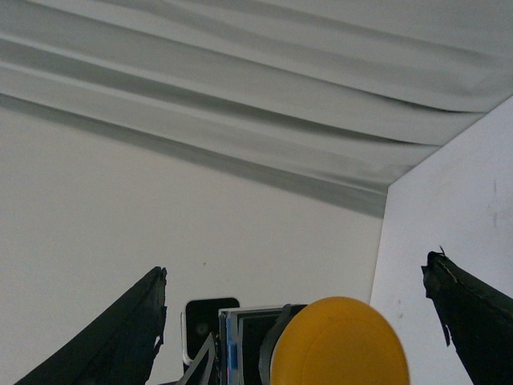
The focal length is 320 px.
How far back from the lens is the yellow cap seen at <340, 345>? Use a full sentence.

The range from the camera to the yellow cap seen at <340, 345> is 74 mm.

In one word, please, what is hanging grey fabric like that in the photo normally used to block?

Light

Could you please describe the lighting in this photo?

Soft and rather dim

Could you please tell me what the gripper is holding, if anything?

Nothing

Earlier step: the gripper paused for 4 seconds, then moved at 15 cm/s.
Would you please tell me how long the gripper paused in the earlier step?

4 seconds

